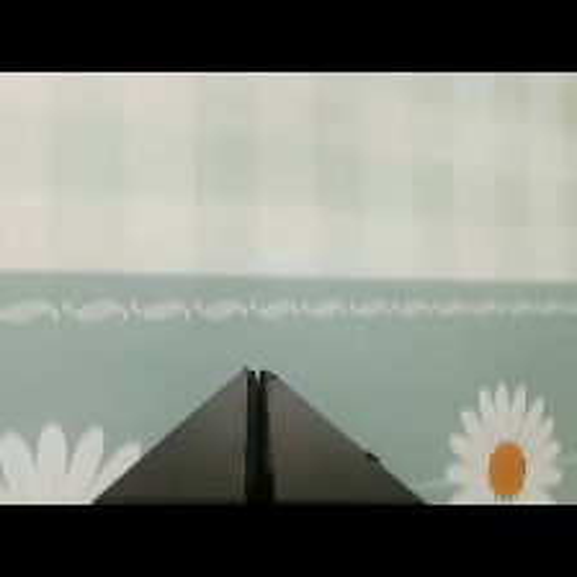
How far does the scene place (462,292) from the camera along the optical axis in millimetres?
439

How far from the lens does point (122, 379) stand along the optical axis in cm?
32.3

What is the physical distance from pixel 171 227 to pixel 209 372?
0.083 metres

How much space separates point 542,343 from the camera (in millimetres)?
473

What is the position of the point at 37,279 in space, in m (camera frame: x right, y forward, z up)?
(-0.115, 0.306, 0.009)

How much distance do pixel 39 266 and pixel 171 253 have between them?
6.9 cm

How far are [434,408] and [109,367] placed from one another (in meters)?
0.223

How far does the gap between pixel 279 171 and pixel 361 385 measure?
0.144 meters

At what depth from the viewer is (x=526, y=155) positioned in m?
0.474

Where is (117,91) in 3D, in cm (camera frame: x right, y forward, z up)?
(-8.0, 32.8, 11.0)

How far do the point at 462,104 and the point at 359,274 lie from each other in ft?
0.510

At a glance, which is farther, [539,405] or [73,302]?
[539,405]

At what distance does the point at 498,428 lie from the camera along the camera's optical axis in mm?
448

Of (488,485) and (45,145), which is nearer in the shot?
(45,145)

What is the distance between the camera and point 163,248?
338mm

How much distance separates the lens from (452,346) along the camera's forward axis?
43.2 cm

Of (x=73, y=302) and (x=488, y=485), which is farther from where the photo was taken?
(x=488, y=485)

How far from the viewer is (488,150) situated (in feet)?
1.493

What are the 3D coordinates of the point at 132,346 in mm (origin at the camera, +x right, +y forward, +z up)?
(-72, 327, -25)

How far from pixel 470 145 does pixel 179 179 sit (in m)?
0.225

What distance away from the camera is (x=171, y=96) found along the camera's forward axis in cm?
34.2
